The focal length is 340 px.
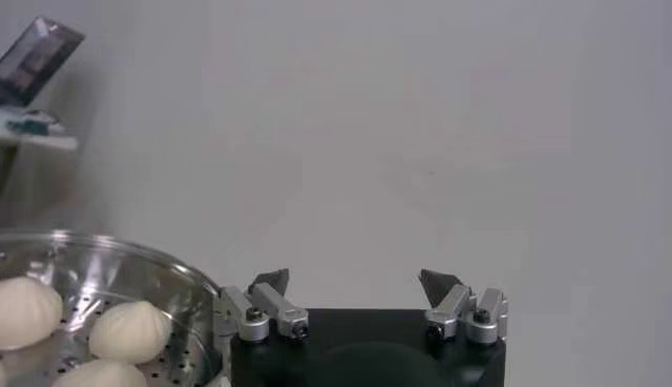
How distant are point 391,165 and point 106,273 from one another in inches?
15.67

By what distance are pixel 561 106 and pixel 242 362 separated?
0.428 m

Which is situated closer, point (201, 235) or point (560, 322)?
point (560, 322)

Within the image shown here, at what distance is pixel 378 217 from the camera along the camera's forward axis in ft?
1.644

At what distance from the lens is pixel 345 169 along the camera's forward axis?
54.0cm

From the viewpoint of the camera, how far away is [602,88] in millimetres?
375

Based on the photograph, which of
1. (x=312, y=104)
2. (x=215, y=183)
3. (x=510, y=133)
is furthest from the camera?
(x=215, y=183)

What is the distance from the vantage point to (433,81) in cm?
48.1

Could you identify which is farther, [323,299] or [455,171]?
[323,299]

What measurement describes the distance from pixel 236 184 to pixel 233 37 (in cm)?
31.8

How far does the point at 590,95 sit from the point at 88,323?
61.9cm

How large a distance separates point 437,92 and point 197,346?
1.460ft

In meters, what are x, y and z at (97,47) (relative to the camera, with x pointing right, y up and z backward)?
(-0.779, 0.471, -1.092)

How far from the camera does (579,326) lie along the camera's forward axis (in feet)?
1.181

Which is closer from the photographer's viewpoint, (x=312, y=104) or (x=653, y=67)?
(x=653, y=67)

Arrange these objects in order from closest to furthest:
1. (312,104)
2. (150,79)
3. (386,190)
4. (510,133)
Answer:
(510,133)
(386,190)
(312,104)
(150,79)

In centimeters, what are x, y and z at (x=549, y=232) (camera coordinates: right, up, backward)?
(23.5, -4.2, -38.3)

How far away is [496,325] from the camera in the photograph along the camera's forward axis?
14.5 cm

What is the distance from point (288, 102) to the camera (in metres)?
0.621

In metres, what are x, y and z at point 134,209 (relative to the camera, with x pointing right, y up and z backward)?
(-0.516, -0.037, -0.860)

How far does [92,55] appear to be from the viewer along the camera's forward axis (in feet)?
3.610

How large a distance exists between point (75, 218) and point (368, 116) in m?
1.004

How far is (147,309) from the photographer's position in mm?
381
